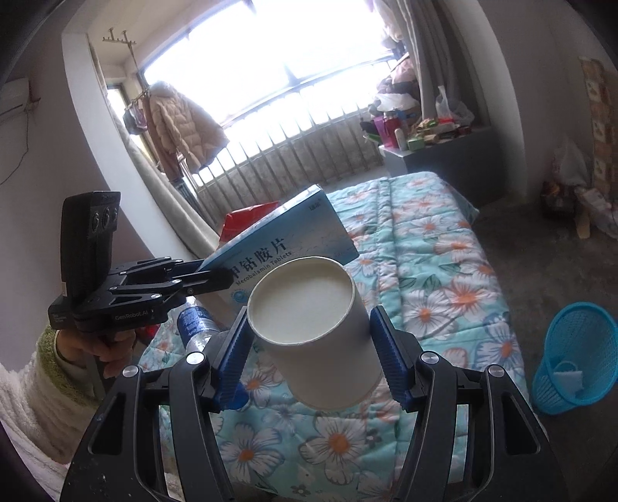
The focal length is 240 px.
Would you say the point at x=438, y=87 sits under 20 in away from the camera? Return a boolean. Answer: false
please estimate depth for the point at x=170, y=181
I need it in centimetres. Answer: Depth: 161 cm.
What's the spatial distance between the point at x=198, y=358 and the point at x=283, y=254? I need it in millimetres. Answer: It's about 120 mm.
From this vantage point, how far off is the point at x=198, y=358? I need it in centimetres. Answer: It's about 7 cm away.
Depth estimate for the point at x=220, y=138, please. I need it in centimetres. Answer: Somewhere near 179 cm.
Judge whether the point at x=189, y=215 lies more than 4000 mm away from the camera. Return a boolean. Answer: false
